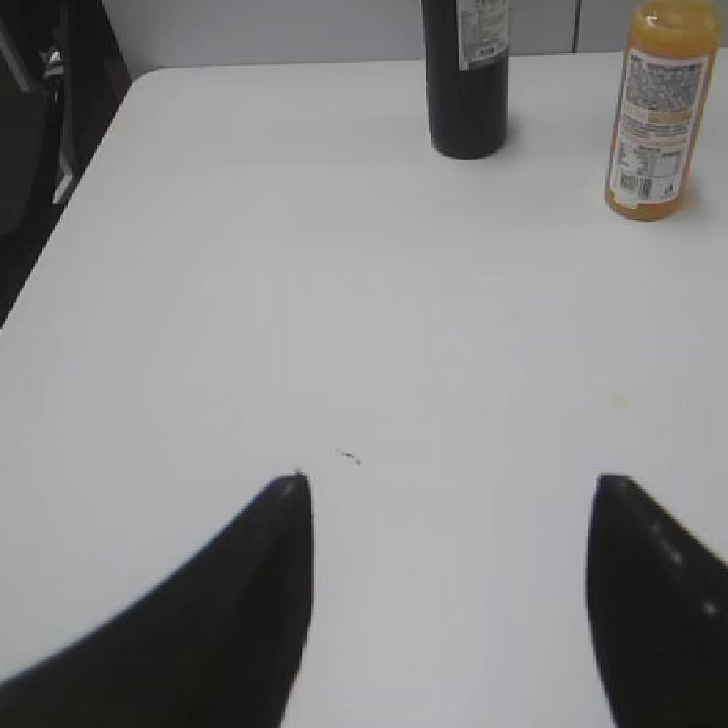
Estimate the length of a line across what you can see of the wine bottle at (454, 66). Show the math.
Actual size ≈ 5.5 cm
Edge pixels: (426, 66), (507, 66)
Size in pixels = 507 - 426 = 81 px
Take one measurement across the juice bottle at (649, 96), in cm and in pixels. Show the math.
Actual size ≈ 4.8 cm
Edge pixels: (621, 90), (702, 109)
Size in pixels = √((702 - 621)² + (109 - 90)²) = 83 px
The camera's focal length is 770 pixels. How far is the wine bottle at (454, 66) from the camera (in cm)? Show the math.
Depth = focal length × actual size / size in pixels = 770 × 5.5 / 81 = 52.3 cm
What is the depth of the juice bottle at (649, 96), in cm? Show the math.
Depth = focal length × actual size / size in pixels = 770 × 4.8 / 83 = 44.5 cm
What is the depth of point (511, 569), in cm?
35.6
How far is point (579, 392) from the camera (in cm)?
42.3
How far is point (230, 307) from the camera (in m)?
0.47
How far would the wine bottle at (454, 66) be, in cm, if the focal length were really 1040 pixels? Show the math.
Depth = focal length × actual size / size in pixels = 1040 × 5.5 / 81 = 70.6 cm
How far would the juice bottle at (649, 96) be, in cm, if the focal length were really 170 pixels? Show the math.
Depth = focal length × actual size / size in pixels = 170 × 4.8 / 83 = 9.8 cm
